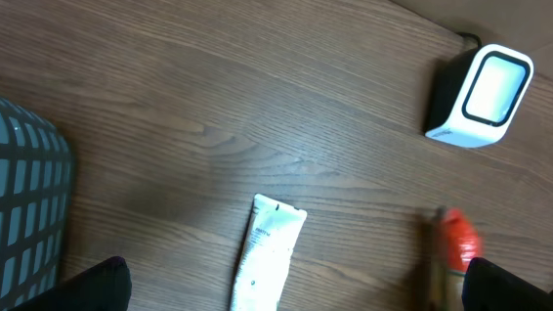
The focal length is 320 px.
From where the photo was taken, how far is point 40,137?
28.0 centimetres

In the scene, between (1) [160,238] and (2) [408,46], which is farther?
(2) [408,46]

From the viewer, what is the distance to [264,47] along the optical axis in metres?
0.41

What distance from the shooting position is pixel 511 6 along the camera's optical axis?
15.11 inches

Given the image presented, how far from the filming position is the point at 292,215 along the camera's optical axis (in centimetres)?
39.9

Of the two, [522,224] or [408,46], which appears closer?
[408,46]

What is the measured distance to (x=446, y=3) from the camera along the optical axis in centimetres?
41.6

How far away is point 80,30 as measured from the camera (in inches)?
14.64

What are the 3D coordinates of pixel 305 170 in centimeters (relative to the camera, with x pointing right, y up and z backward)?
(3.8, -2.0, -41.5)

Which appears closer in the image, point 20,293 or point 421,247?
point 20,293

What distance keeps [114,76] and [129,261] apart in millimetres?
216

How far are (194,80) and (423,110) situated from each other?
0.32 metres

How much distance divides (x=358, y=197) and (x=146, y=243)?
0.27 meters

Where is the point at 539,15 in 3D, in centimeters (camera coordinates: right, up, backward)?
(33.0, 17.6, -38.2)

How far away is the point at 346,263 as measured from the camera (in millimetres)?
422

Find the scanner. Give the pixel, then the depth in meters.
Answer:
[481,94], 0.382 meters

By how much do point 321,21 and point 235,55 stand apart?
0.411 feet

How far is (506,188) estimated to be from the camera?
18.59 inches

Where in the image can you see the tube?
(266, 265)
